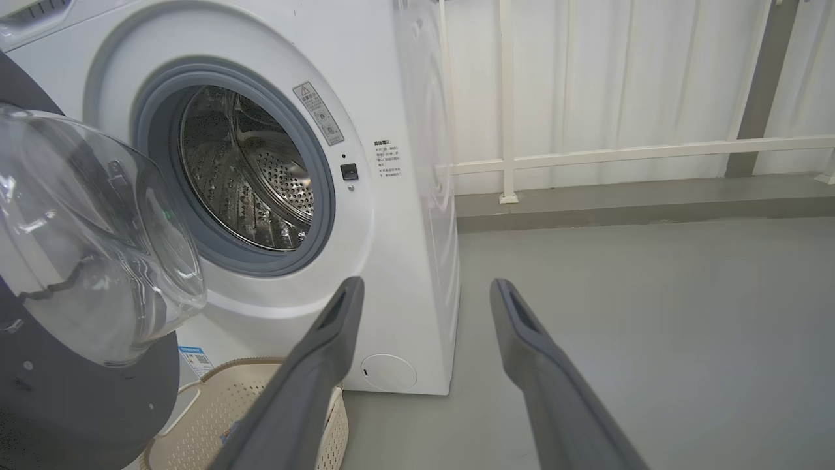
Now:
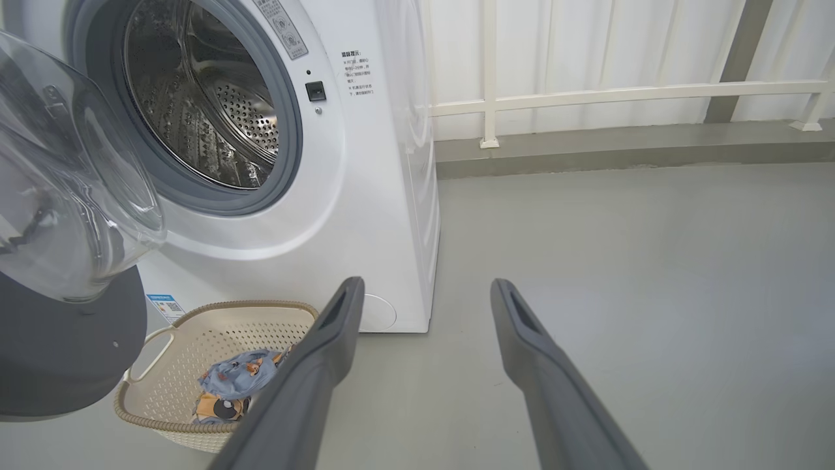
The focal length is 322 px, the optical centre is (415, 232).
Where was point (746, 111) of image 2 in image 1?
[768, 165]
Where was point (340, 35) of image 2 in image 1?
[374, 127]
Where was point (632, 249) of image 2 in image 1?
[658, 310]
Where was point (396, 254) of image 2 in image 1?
[419, 318]
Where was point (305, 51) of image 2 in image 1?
[342, 138]
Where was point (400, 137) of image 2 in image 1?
[424, 211]
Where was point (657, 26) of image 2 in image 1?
[669, 89]
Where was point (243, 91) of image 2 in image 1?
[281, 158]
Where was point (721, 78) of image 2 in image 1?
[738, 135]
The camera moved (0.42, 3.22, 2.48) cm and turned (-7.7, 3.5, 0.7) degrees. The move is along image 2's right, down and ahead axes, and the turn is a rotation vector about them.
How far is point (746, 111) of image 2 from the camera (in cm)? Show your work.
In image 1: (768, 165)
Lens distortion: too large to triangulate
Depth ~ 103.5 cm
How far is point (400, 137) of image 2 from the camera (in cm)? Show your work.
In image 1: (424, 211)
Lens distortion: small
With the camera's turn undone = (424, 211) rotated by (7.7, -3.5, -0.7) degrees = (404, 167)
Shift in y = 167 - 137 = 30 px
Pixels from centre = 167 - 232 = -65 px
Depth = (focal length * move down - pixels from centre * move ahead) / shift = (322 * 3.22 - (-65) * 2.48) / 30 = (1036.84 - (-161.2)) / 30 = 1198.04 / 30 = 39.9 cm
